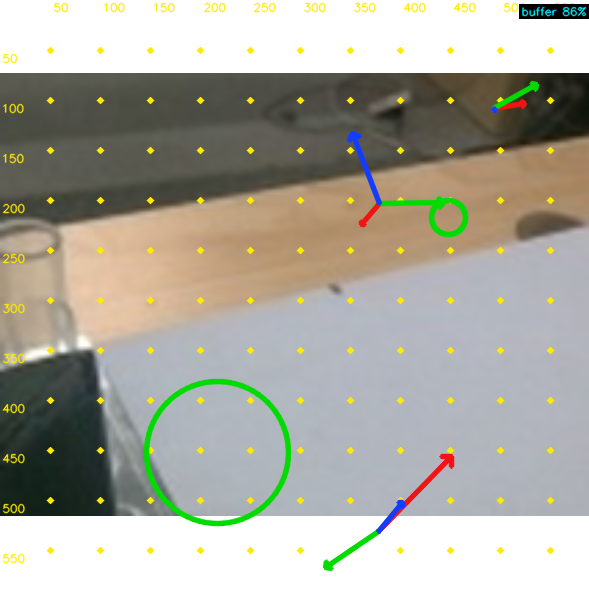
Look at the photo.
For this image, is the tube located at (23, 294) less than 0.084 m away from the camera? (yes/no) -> No.
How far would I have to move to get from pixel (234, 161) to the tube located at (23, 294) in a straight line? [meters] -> Approximately 1.60 m.
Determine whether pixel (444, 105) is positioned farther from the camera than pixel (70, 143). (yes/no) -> Yes.
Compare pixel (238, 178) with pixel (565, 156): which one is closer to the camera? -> Pixel (565, 156).
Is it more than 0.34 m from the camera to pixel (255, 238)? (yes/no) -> Yes.
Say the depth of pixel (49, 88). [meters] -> Approximately 1.95 m.
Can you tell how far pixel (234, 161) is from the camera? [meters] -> Approximately 1.79 m.
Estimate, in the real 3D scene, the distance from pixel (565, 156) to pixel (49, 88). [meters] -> Approximately 1.56 m.
